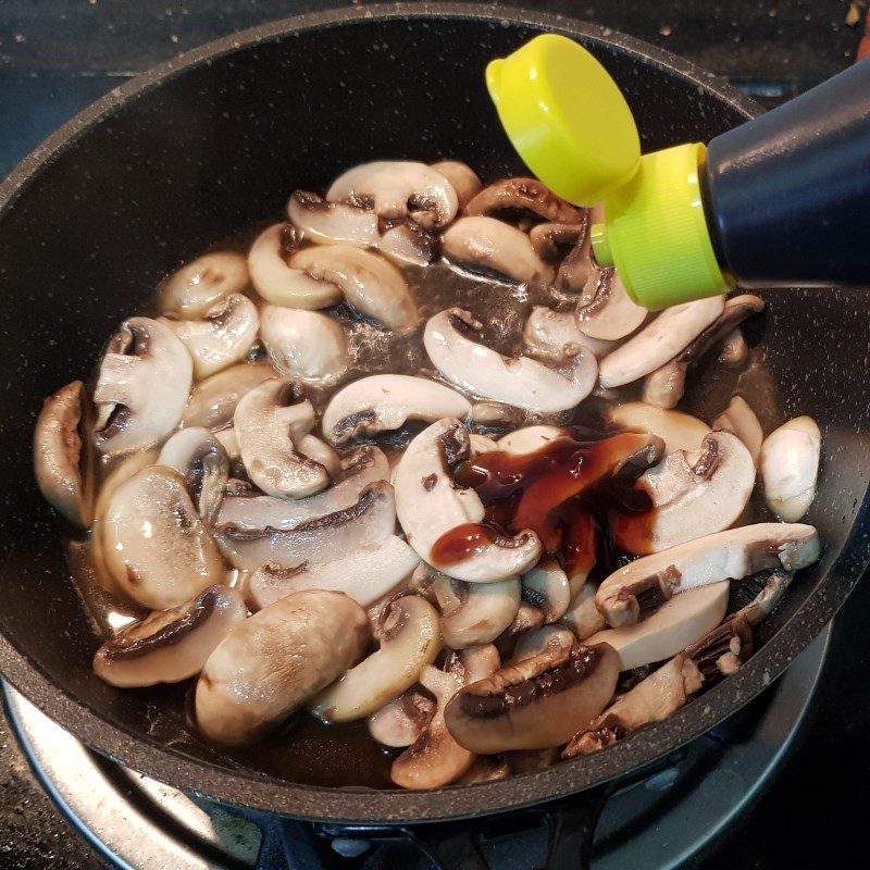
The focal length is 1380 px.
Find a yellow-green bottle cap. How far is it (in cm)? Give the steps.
Position in the image: (608, 170)
Edge pixels: (517, 50), (706, 294)
Apparent span = √((706 − 517)² + (294 − 50)²) = 309 px
Physical span ≈ 6.7 cm
Depth = focal length × physical span ÷ apparent span = 1380 × 6.7 ÷ 309 = 29.9 cm
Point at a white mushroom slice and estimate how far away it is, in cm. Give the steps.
Position in the image: (704, 567)
Edge pixels: (595, 601), (817, 532)
Apparent span = √((817 − 595)² + (601 − 532)²) = 232 px
Physical span ≈ 6.0 cm
Depth = focal length × physical span ÷ apparent span = 1380 × 6.0 ÷ 232 = 35.7 cm
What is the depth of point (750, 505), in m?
0.388
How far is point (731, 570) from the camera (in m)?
0.357
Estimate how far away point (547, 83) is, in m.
0.289
